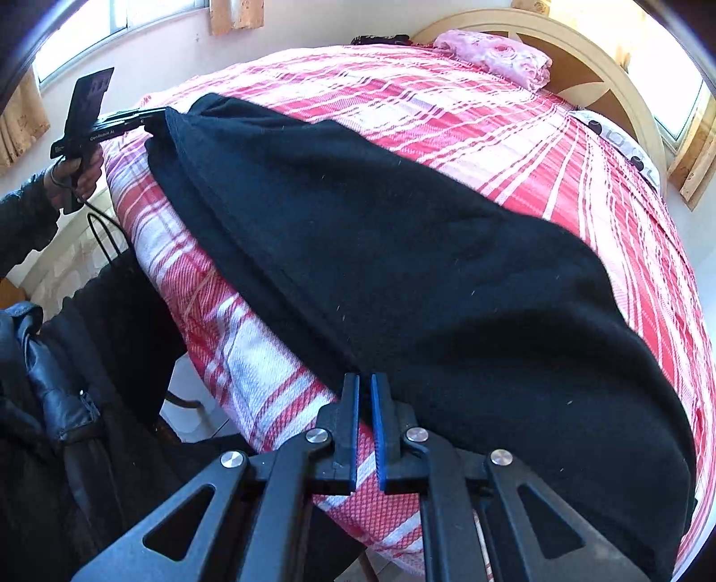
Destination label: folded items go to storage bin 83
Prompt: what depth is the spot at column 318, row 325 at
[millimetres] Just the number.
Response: 142

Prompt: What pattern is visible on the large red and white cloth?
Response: It has a plaid pattern of crossing red, pink and white stripes.

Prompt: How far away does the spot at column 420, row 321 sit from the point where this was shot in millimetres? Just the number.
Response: 136

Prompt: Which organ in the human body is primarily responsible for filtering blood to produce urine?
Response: The kidney

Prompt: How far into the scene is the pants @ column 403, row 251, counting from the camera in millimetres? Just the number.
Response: 156

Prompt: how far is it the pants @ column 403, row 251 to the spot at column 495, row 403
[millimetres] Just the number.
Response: 98

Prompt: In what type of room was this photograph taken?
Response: A bedroom

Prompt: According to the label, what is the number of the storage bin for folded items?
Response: 83

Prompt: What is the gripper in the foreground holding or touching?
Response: Black fabric

